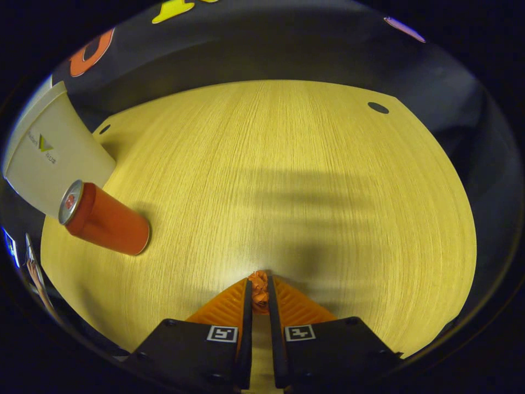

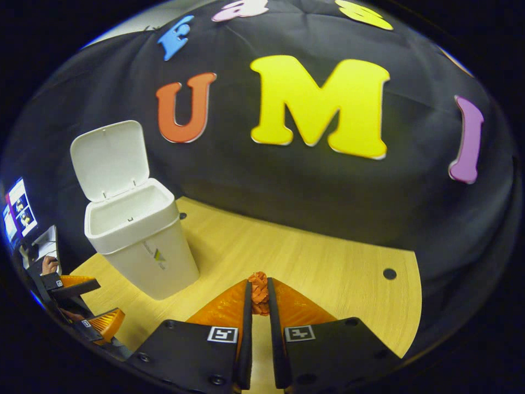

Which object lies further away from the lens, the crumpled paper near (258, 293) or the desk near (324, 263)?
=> desk
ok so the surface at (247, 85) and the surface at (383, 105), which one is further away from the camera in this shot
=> surface at (247, 85)
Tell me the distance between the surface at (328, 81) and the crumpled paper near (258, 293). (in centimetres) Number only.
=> 49.5
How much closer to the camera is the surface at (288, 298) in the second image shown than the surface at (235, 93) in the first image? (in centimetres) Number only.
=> 24.6
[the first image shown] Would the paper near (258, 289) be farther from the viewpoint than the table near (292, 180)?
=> No
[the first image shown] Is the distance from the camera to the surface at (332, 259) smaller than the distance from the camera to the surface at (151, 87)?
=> Yes
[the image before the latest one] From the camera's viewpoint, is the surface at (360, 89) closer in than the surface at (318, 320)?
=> No
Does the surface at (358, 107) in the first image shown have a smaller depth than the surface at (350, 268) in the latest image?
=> Yes
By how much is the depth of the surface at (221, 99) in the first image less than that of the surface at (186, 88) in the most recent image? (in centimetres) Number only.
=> 12.9
